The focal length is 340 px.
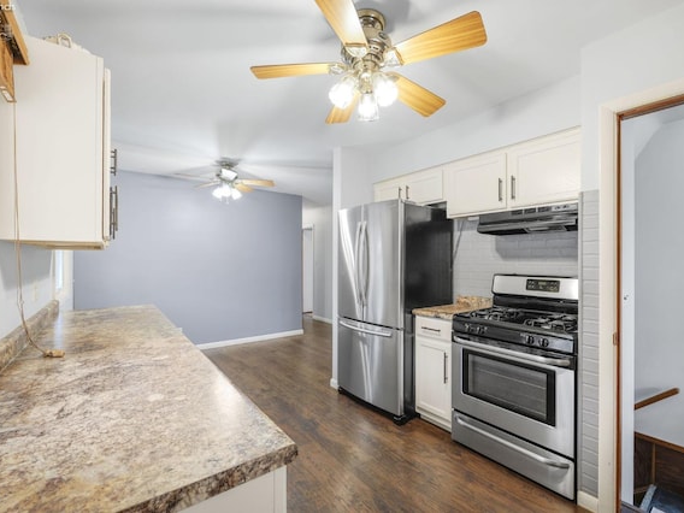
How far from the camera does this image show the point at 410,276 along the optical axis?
9.20 ft

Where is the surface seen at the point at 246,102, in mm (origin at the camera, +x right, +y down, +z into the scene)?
(-702, -1135, 2538)

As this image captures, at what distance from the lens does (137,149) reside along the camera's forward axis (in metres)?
3.61

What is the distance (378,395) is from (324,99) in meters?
2.41

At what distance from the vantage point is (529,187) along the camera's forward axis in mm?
2339

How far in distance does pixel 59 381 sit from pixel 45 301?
1516 mm

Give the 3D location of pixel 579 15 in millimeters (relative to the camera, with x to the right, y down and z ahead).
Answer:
(1133, -1148, 1574)

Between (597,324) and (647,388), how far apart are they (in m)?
1.39

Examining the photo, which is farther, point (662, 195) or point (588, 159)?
point (662, 195)

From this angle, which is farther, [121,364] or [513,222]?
[513,222]

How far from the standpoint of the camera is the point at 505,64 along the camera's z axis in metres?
1.99

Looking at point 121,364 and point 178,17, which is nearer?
point 121,364

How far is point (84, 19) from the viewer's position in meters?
1.69

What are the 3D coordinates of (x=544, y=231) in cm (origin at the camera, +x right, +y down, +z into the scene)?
(151, -18, 246)

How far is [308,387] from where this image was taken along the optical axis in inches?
140

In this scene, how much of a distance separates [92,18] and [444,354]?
2.86 meters

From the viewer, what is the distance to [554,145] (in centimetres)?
221

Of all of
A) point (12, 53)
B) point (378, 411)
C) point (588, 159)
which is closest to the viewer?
point (12, 53)

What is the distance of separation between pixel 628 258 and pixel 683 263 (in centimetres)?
110

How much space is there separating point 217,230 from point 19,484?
481cm

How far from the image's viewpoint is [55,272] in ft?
9.52

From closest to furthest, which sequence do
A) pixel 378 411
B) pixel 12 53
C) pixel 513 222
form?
pixel 12 53 < pixel 513 222 < pixel 378 411

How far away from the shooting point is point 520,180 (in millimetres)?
2389
